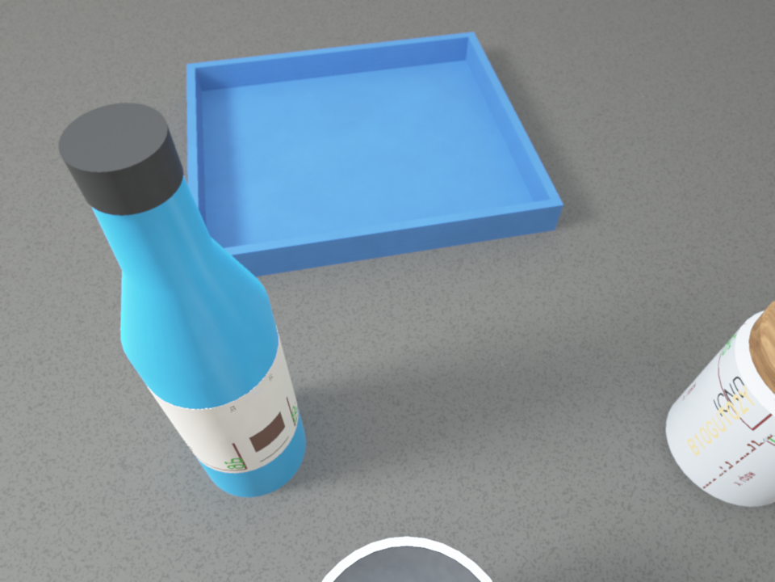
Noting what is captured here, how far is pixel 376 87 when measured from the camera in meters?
0.56

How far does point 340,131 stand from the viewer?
523mm

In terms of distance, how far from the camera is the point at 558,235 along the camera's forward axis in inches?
17.98

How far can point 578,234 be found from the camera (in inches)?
18.00

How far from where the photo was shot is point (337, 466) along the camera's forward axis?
351 mm

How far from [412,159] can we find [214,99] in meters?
0.20

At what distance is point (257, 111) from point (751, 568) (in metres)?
0.49

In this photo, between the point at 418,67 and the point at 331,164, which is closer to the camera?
the point at 331,164

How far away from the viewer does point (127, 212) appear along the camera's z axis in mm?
175

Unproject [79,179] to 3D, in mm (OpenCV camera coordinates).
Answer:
(-86, -31, 167)

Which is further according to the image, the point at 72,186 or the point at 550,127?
the point at 550,127

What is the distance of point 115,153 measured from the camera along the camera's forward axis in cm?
16.7

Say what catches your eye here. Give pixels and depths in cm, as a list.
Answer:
- bottle (188,304): 21.1 cm

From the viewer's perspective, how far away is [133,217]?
178mm

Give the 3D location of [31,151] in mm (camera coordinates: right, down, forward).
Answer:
(-303, -118, 511)

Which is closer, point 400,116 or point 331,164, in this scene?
point 331,164

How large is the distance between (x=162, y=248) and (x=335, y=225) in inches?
10.71

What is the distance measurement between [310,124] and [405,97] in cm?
9.3
